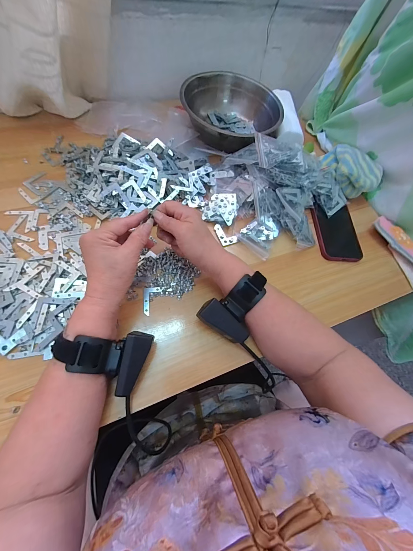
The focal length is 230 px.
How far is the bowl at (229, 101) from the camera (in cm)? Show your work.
Endpoints: (183, 108), (283, 108)
True span ≈ 21.5 cm
Span in pixels = 283 − 183 = 100 px
Distance = focal length × true span ÷ span in pixels = 230 × 21.5 ÷ 100 = 49.5 cm
